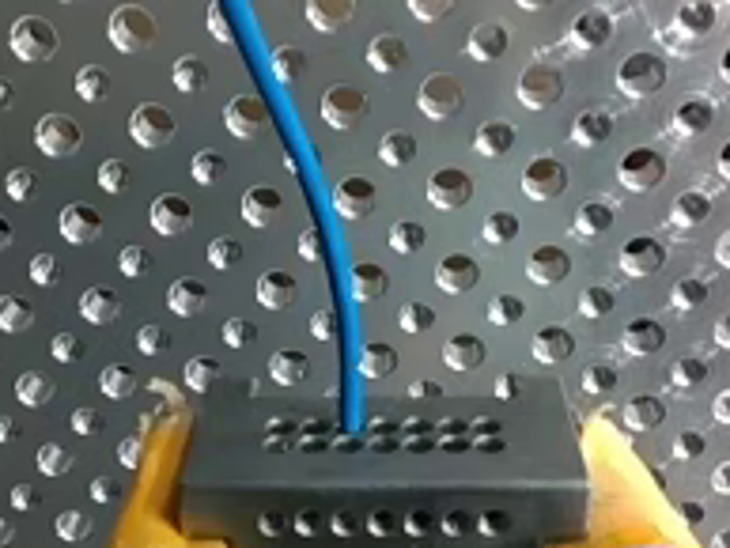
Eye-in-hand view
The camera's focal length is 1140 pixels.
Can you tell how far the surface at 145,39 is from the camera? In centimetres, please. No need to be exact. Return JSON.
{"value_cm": 23}
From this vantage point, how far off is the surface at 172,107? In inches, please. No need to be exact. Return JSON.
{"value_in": 9}
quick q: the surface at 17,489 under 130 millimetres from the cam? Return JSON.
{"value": false}
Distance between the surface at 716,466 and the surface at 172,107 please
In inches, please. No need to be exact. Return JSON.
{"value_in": 6}
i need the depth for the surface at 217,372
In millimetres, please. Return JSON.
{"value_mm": 263}
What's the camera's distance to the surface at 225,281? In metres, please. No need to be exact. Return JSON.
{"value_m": 0.25}
